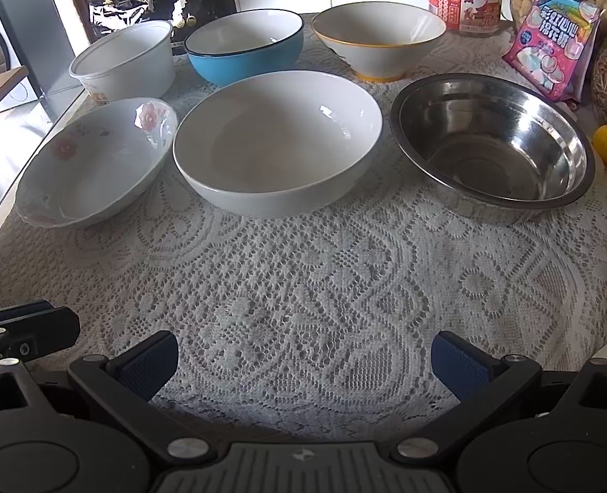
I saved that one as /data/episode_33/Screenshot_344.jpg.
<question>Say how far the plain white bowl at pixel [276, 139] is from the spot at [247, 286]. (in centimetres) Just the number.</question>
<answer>15.8</answer>
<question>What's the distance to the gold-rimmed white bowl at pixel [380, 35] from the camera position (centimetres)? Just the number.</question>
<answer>43.4</answer>
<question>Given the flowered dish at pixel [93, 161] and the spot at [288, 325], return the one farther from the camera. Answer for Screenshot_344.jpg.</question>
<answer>flowered dish at pixel [93, 161]</answer>
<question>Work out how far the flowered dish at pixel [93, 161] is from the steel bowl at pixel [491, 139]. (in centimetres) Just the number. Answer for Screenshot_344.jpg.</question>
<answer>41.2</answer>
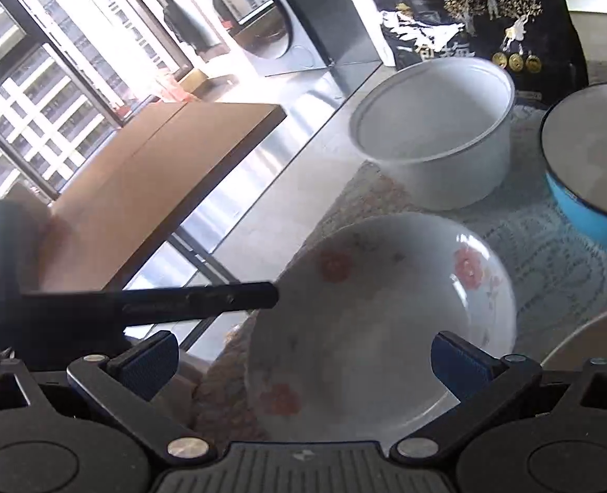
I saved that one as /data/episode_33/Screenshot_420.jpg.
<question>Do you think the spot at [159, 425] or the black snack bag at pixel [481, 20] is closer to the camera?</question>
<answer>spot at [159, 425]</answer>
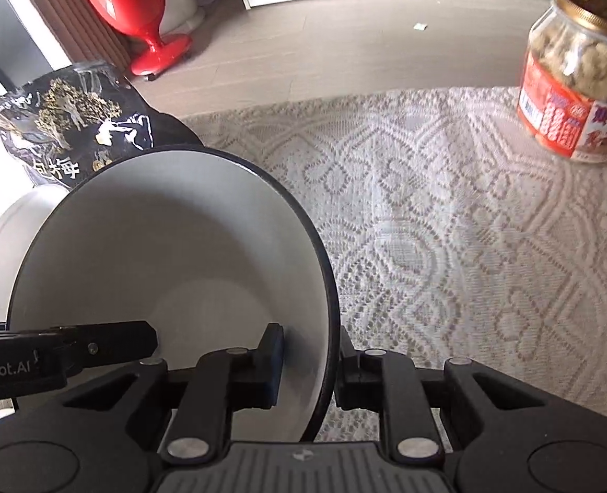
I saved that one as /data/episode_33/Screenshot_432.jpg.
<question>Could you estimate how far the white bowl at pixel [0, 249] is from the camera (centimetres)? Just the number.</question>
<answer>28.8</answer>
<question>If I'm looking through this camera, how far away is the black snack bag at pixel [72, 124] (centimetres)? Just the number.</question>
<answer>28.9</answer>
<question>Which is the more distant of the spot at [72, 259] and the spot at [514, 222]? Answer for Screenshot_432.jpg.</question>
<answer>spot at [514, 222]</answer>
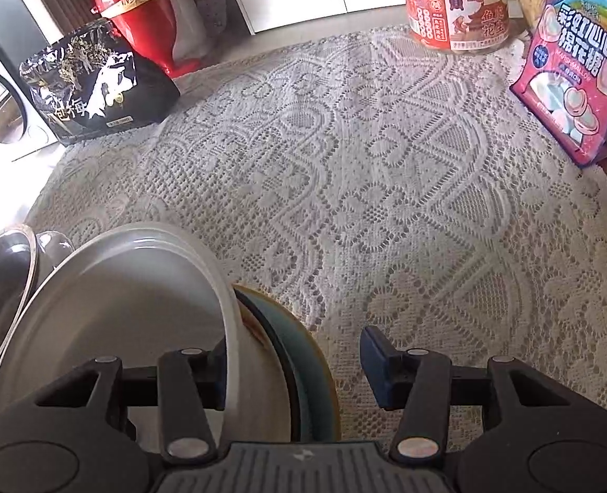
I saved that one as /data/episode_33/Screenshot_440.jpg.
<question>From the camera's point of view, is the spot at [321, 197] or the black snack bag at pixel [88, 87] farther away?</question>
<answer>black snack bag at pixel [88, 87]</answer>
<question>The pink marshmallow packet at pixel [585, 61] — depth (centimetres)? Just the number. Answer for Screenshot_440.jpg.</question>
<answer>21.2</answer>
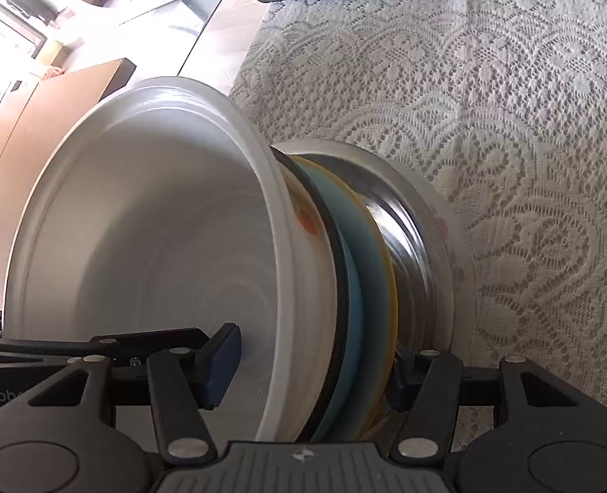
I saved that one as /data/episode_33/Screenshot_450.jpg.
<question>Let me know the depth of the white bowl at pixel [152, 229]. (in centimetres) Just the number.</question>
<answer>18.1</answer>
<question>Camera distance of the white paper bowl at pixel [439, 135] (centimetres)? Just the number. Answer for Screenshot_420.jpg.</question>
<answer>35.1</answer>
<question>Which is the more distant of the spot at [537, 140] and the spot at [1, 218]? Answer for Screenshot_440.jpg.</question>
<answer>spot at [1, 218]</answer>
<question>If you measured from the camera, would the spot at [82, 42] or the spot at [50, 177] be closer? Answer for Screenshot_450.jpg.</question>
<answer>spot at [50, 177]</answer>
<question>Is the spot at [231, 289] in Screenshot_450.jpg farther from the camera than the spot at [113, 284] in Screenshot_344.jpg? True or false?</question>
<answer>false</answer>
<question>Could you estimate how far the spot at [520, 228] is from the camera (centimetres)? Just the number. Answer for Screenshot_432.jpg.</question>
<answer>27.2</answer>
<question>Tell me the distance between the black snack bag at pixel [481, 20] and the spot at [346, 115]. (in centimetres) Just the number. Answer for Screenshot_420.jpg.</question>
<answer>108.7</answer>
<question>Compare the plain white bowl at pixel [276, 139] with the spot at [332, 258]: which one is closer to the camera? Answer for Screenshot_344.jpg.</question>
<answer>spot at [332, 258]</answer>
